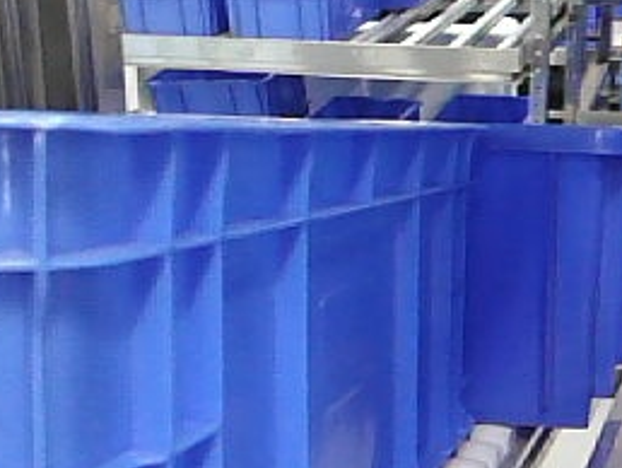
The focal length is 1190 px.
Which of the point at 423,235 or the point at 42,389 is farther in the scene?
the point at 423,235

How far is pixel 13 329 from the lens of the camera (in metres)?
0.258

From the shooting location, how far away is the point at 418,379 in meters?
0.531

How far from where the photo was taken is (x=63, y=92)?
0.990 meters

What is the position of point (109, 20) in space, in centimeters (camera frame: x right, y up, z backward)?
(-15.9, 17.1, -99.9)

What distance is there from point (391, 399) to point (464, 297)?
11.7 centimetres

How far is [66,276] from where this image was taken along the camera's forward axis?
26.2 centimetres

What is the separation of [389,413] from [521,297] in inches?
6.38

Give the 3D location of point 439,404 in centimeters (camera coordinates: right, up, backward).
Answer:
(6.1, -8.1, -57.2)

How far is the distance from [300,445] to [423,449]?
0.170m

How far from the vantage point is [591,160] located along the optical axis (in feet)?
2.045

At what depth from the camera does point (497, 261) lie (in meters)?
0.640

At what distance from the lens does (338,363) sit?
437 mm

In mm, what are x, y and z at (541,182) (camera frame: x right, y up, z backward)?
(122, 29, -630)

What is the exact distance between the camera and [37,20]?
3.177 feet

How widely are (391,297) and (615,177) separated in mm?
201

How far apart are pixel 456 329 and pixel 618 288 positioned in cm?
16.4

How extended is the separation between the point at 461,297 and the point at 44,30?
0.501 m

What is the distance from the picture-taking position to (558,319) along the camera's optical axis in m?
0.644
